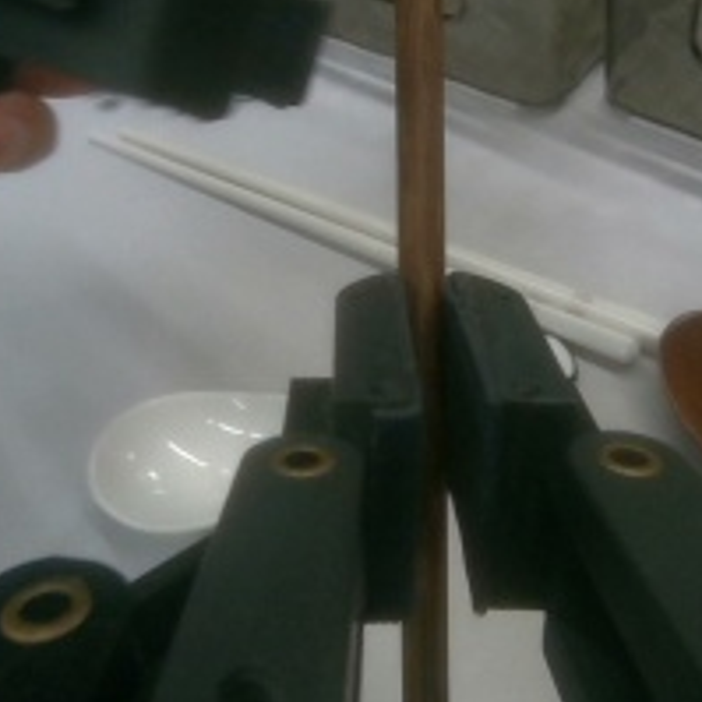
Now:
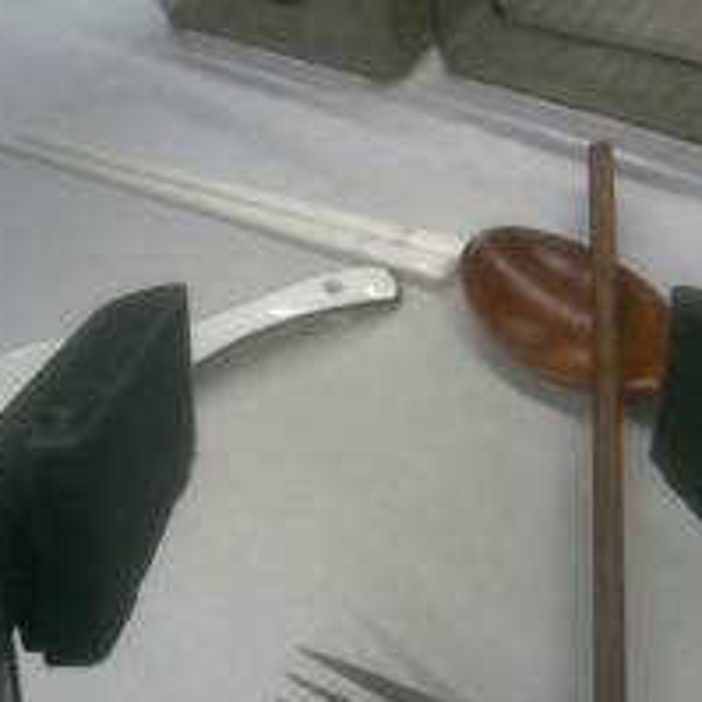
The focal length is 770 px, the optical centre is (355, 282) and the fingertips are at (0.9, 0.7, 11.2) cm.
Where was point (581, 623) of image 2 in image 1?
out of view
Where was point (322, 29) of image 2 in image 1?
[473, 47]
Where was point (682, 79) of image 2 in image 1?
out of view
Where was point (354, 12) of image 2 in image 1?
[517, 33]
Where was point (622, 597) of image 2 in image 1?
out of view
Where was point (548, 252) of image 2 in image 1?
out of view
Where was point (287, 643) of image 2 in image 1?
out of view
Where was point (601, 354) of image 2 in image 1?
out of view
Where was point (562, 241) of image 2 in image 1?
out of view
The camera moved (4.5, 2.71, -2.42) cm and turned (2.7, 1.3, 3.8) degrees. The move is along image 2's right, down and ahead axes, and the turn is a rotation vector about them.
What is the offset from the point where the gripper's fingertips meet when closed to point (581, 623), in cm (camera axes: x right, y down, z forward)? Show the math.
Same point in image 1: out of view, so can't triangulate
Estimated depth ≈ 16.9 cm
Right of the camera = (x - centre x) * depth / focal length = (581 - 355) * 16.9 / 770 = 5.0 cm
Down from the camera = (y - centre y) * depth / focal length = (623 - 282) * 16.9 / 770 = 7.5 cm
From the fingertips = (right, down, depth) - fingertips = (5.0, 7.5, 16.9) - (0.9, 0.7, 11.2) = (4.1, 6.8, 5.7) cm
Between the fingers? no
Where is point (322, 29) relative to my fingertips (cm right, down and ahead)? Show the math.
Same point in image 1: (473, 47)
Lens distortion: small
Without the rotation = (473, 47) rotated by (-2.7, -1.3, -3.8) degrees = (439, 80)
Disparity in x = 439 - 322 = 117 px
Pixels from centre = 439 - 355 = 84 px
Depth = (focal length * move right - pixels from centre * move ahead) / disparity = (770 * 4.5 - 84 * (-2.42)) / 117 = (3465 - (-203.28)) / 117 = 3668.28 / 117 = 31.4 cm
Right of the camera = (x - centre x) * depth / focal length = (322 - 355) * 31.4 / 770 = -1.3 cm
Down from the camera = (y - centre y) * depth / focal length = (29 - 282) * 31.4 / 770 = -10.3 cm
From the fingertips = (right, down, depth) - fingertips = (-1.3, -10.3, 31.4) - (0.9, 0.7, 11.2) = (-2.2, -11.0, 20.2) cm
Between the fingers? no
